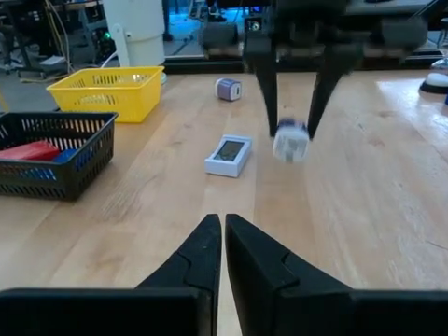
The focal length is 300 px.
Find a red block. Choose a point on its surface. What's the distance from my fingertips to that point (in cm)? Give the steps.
Where the fingertips would meet: at (220, 224), depth ≈ 11.0 cm
Red block: at (38, 150), depth ≈ 32.8 cm
Ahead = object depth - fingertip depth = 32.8 - 11.0 = 21.8 cm
Right of the fingertips ≈ -17.7 cm
Down from the fingertips ≈ -4.2 cm
Straight-line distance = √(ahead² + right² + down²) = √(21.8² + (-17.7)² + (-4.2)²) = 28.4 cm
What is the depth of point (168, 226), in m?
0.258
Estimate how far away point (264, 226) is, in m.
0.248
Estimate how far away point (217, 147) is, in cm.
33.6
